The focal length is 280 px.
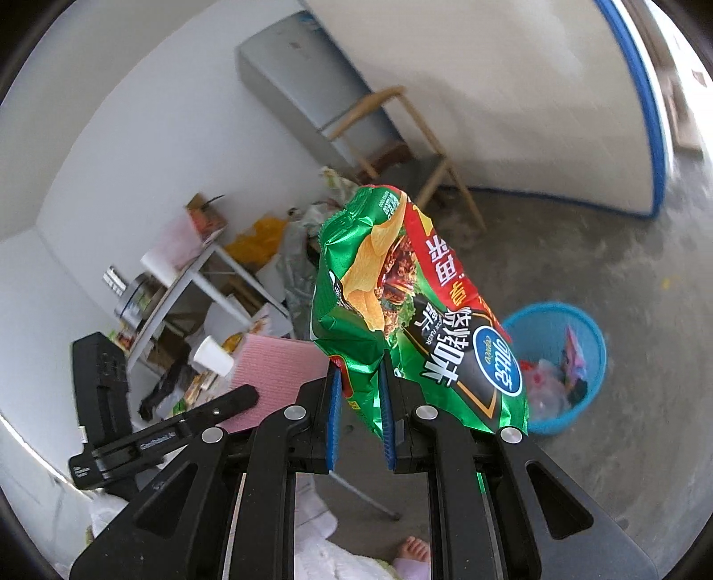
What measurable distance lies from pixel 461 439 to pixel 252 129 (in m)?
2.39

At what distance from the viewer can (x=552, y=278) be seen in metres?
0.68

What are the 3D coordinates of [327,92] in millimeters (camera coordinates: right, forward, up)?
(-217, 1372, 1267)

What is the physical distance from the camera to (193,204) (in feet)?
5.83

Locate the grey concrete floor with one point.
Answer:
[602, 250]

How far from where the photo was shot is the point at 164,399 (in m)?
1.20

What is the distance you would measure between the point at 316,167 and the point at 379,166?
110.2 centimetres

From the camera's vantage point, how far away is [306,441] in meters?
0.07

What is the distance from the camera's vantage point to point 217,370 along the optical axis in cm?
53.9

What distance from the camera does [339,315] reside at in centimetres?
10.3

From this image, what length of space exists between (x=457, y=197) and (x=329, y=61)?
3.980ft

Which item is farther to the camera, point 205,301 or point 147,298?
point 205,301

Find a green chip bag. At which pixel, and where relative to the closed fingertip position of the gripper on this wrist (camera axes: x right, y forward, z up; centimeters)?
[401, 304], offset (1.7, -0.9, 3.2)

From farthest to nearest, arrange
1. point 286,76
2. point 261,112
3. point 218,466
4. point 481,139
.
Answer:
point 261,112 > point 286,76 > point 481,139 > point 218,466

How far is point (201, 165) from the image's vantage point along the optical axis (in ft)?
5.81

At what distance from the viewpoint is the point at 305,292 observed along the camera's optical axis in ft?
4.48

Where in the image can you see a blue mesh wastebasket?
[593,357]

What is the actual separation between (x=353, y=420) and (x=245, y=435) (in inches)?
33.99

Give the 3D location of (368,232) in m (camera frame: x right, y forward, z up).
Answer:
(0.003, 0.116, 0.026)
